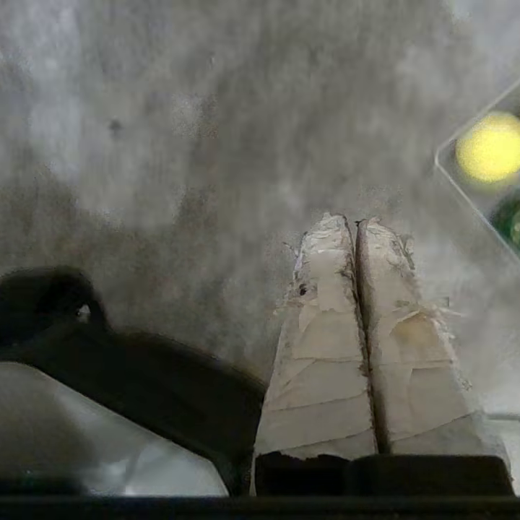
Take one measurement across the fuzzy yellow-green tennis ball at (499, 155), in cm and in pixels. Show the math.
Real span ~ 6.2 cm
Endpoints: (473, 126), (516, 174)
Span in pixels = sqrt((516 - 473)**2 + (174 - 126)**2) = 64 px
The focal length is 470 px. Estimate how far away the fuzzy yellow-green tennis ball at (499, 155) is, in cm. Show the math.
Depth = focal length * real span / span in pixels = 470 * 6.2 / 64 = 45.5 cm
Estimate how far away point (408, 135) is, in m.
0.479
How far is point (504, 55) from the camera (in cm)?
45.2
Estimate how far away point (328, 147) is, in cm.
48.8
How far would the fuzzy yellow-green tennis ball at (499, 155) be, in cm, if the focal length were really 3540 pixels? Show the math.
Depth = focal length * real span / span in pixels = 3540 * 6.2 / 64 = 342.9 cm
